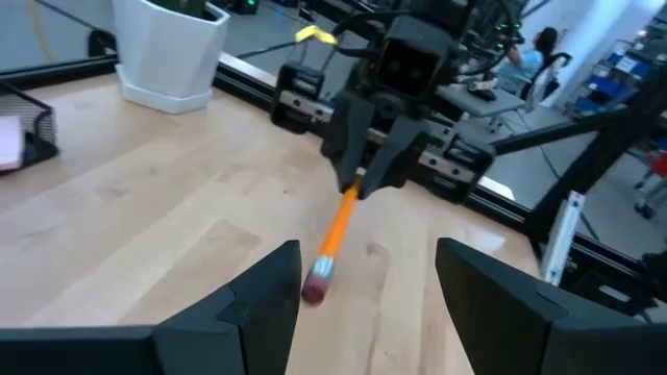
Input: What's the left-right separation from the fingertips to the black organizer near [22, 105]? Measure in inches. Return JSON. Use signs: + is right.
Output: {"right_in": -12.6}
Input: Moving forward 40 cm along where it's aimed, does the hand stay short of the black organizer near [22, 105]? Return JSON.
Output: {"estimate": false}
